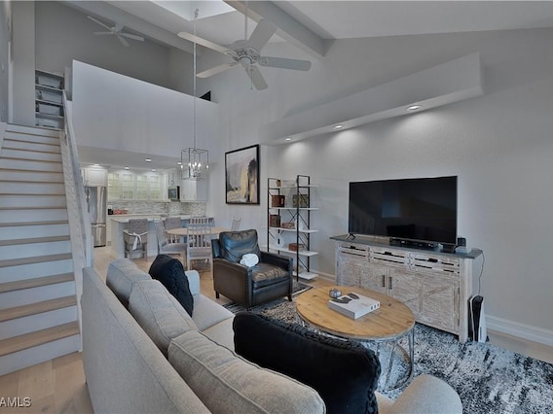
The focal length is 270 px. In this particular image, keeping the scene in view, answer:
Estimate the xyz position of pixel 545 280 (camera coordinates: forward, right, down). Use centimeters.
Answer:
(256, 256, 70)

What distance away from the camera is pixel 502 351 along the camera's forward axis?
2377 mm

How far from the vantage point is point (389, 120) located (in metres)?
3.66

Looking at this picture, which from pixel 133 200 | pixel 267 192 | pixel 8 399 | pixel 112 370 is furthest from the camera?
pixel 133 200

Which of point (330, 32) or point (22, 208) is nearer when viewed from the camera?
point (22, 208)

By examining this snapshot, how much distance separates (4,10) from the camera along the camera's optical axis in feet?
13.5

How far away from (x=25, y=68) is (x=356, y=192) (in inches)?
287

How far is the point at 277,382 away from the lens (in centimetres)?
67

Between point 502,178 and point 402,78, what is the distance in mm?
1550

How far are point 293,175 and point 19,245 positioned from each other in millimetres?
3869

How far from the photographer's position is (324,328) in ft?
6.11

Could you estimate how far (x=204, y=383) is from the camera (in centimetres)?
76

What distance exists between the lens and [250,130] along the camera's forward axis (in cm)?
588

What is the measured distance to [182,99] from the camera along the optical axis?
6241mm

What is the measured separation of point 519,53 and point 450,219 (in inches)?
69.6

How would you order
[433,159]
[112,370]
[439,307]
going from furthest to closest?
1. [433,159]
2. [439,307]
3. [112,370]

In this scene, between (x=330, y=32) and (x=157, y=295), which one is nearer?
(x=157, y=295)

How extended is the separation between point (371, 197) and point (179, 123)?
15.5ft

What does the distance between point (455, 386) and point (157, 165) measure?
753cm

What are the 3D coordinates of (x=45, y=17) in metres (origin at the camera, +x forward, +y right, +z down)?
(6.84, -5.93, -4.86)

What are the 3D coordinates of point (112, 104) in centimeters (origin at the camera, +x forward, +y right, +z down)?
(528, -324, -203)

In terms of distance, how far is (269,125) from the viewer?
4.91m

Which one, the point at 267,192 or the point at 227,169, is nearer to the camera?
the point at 267,192
